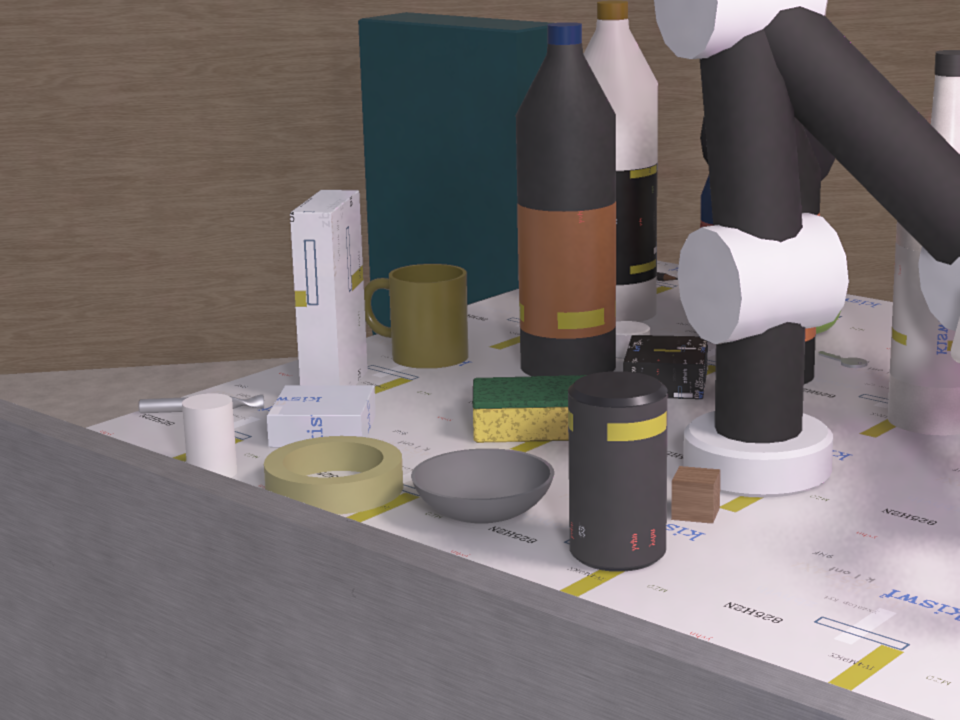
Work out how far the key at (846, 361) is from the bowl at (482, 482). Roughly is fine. 0.4 m
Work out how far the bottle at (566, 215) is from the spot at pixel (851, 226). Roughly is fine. 3.5 m
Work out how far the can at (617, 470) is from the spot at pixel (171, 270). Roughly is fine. 3.7 m
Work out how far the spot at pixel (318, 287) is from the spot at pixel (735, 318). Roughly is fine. 0.4 m
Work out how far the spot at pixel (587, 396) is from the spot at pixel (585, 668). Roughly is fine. 0.4 m
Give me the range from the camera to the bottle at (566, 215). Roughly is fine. 1.5 m
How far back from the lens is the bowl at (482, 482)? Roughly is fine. 1.3 m
